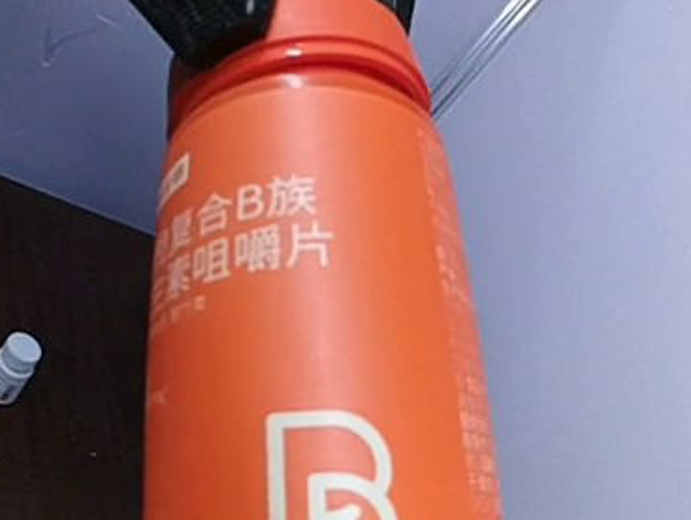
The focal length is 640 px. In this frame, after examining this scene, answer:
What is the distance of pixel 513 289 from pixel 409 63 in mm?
733

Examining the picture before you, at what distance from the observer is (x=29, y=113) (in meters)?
0.701

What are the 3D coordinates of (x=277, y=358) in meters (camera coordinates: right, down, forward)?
(-0.008, 0.012, 0.076)

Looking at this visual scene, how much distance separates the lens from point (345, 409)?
7.3 cm

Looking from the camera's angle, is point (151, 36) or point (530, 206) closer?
point (151, 36)

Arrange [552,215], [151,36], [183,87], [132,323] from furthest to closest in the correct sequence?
[552,215]
[151,36]
[132,323]
[183,87]

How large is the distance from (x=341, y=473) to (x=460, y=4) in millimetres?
910

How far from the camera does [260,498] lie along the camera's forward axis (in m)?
0.069

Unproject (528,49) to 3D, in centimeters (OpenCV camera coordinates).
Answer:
(27.4, -30.9, 88.9)

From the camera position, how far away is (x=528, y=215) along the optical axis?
821 millimetres

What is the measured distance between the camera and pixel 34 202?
0.686m

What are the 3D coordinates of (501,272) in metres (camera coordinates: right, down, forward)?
(0.204, 0.017, 0.820)

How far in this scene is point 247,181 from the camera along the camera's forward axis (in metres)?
0.088

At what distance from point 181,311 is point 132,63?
72.3 centimetres

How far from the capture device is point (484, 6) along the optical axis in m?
0.891

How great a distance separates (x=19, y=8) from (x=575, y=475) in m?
0.822

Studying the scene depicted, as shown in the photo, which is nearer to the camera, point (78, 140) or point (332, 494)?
point (332, 494)

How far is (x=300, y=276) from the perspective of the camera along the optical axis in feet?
0.265

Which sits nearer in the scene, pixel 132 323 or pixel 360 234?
pixel 360 234

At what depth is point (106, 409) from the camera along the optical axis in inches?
21.28

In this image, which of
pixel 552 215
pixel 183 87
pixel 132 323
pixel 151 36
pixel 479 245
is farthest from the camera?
pixel 479 245

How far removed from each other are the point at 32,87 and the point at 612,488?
816mm
